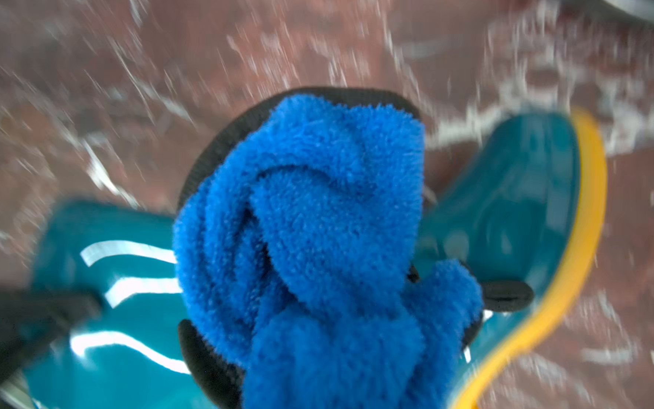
> I want the one farther from the camera, the spot at pixel <429, 16> or the spot at pixel <211, 49>.
the spot at pixel <211, 49>
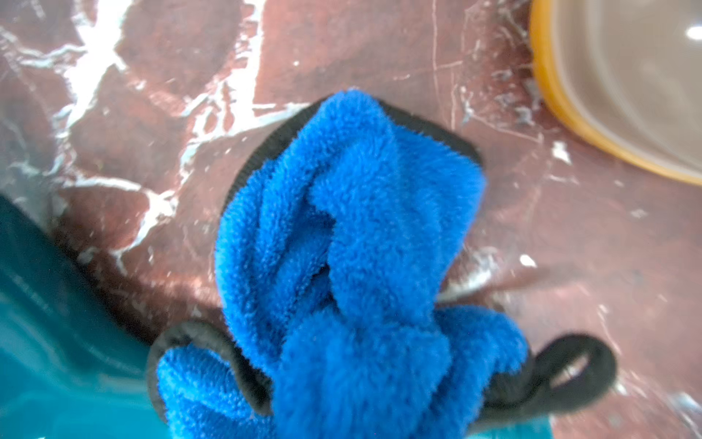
> I want the one farther from the camera, the spot at pixel <78, 197> or the spot at pixel <529, 22>.
the spot at pixel <78, 197>
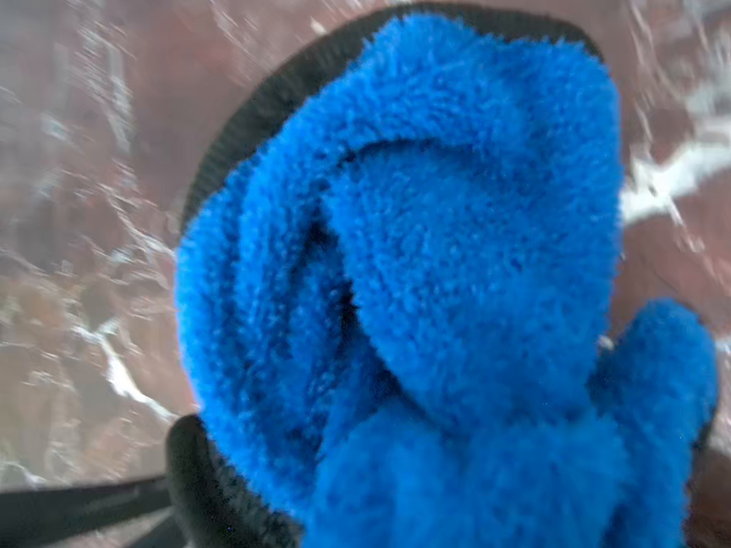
> I want the one farther from the camera, the spot at pixel <181, 185> or the spot at pixel <583, 47>.
the spot at pixel <181, 185>
